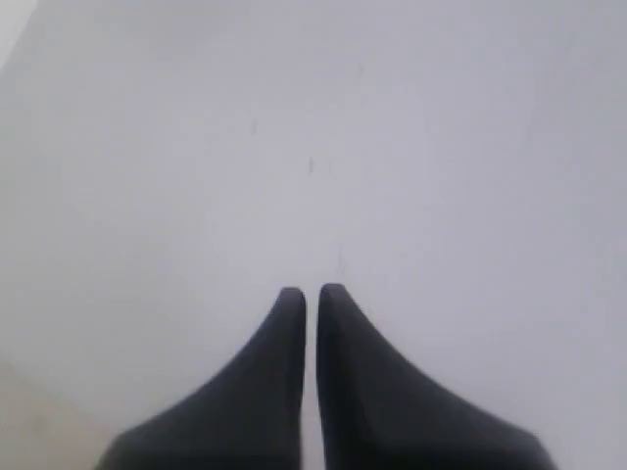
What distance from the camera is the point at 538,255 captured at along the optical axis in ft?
2.175

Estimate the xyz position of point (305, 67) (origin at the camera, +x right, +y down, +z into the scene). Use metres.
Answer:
(-0.009, -0.194, 0.642)

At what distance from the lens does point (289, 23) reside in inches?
25.10

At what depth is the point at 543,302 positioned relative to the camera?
0.667 meters

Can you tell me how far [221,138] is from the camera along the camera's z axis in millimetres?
648

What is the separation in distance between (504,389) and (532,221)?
23.4 centimetres

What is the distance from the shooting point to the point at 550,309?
66.8cm

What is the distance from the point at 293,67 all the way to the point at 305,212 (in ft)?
0.639

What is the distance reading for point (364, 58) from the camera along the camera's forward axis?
0.642m

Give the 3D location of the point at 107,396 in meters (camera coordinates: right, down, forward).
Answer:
(-0.280, 0.251, 0.667)

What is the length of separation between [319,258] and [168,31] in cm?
36.0

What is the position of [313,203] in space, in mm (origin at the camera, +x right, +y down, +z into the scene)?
(3, -14, 655)

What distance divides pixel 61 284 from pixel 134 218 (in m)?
0.134

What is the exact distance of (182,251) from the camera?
0.662m

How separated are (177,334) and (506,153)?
0.510m

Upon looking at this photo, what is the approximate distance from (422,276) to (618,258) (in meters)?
0.268

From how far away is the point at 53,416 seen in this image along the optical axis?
2.042 ft

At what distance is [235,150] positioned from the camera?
65.0 centimetres
